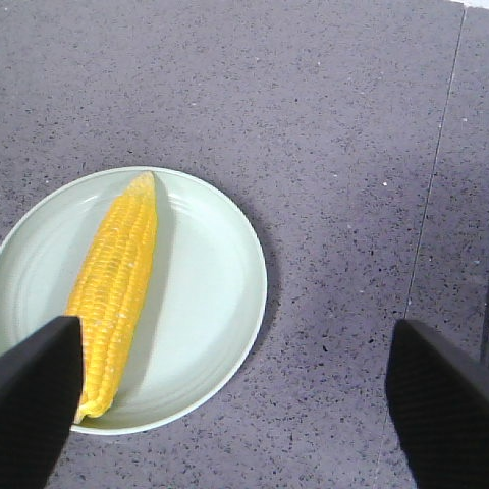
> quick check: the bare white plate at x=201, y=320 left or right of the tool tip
Left.
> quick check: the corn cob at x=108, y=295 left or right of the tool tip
Left.
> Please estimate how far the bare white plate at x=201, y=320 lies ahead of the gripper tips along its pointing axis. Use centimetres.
21.1cm.
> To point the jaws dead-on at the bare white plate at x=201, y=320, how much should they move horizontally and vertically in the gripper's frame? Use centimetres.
Left by 2.5cm, down by 12.0cm.
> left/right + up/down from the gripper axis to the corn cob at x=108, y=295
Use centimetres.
Left by 8.2cm, down by 8.6cm.
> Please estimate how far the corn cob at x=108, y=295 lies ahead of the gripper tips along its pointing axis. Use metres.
0.185m.
